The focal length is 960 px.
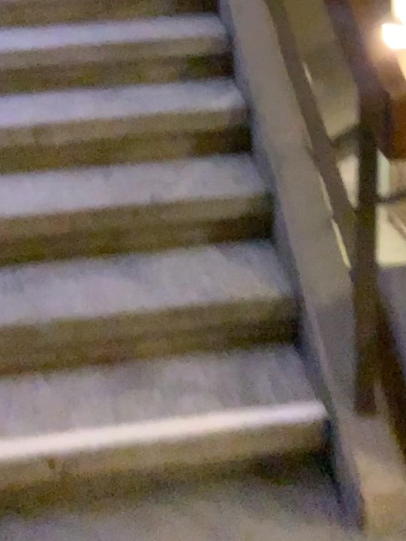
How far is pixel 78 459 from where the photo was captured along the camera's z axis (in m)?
2.15

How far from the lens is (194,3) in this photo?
3261 millimetres

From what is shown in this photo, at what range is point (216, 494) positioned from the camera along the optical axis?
2184mm

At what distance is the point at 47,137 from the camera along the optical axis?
279 centimetres

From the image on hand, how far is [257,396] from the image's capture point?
227 centimetres

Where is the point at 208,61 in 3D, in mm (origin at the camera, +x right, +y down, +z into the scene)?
(16, -681, 3076)

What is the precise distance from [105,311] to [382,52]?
1.00 m

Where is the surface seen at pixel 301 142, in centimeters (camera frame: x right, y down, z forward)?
(25, -32, 239)

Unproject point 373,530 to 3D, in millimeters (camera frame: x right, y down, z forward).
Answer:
(348, 528, 2009)

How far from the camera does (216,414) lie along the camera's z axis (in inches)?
87.4

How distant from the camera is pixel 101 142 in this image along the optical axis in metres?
2.83

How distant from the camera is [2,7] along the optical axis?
323 centimetres

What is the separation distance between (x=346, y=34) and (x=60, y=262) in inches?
42.0

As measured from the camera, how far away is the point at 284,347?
2385mm
